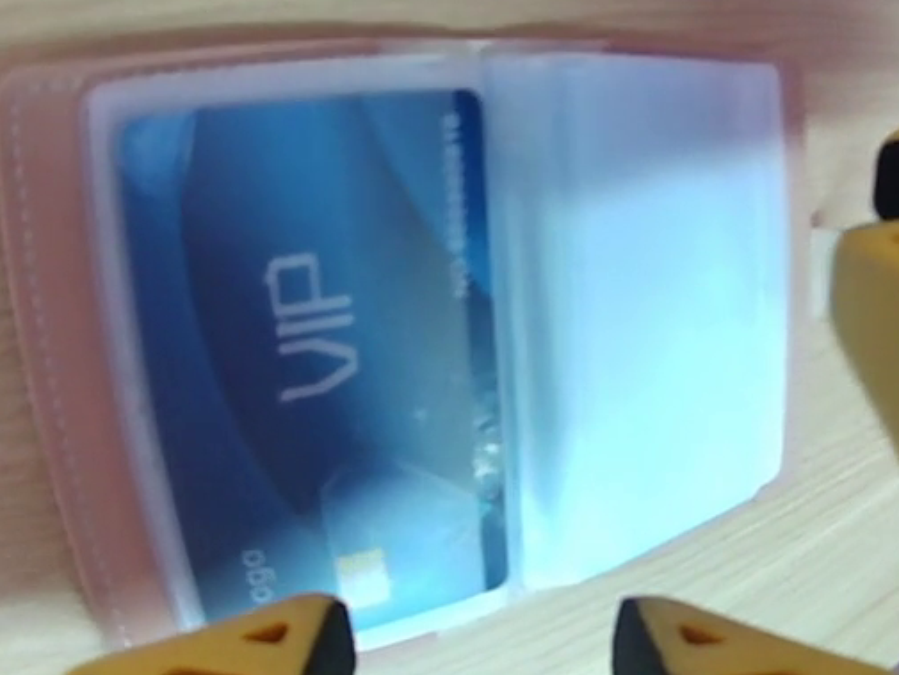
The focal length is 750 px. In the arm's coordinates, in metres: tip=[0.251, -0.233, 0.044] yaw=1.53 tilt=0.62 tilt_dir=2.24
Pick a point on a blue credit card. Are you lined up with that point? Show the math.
Blue credit card: at (310, 246)
Where the gripper would land, going straight down: (399, 541)
Error right in the picture ≈ -0.014 m
Error up in the picture ≈ 0.048 m
Picture right, in the arm's axes = (cos(yaw), sin(yaw)) = (cos(1.53), sin(1.53)) = (0.041, 0.999)
Picture up, in the arm's axes = (-sin(yaw), cos(yaw)) = (-0.999, 0.041)
Move = error right × picture right + error up × picture up = -0.014 × (0.041, 0.999) + 0.048 × (-0.999, 0.041) = (-0.049, -0.012) m
Goal = tip + move = (0.251, -0.233) + (-0.049, -0.012) = (0.202, -0.245) m
Length of the move = √((-0.049)² + (-0.012)²) = 0.050 m
Lined up (within 0.02 m)? 0.050 ≥ 0.02, so no
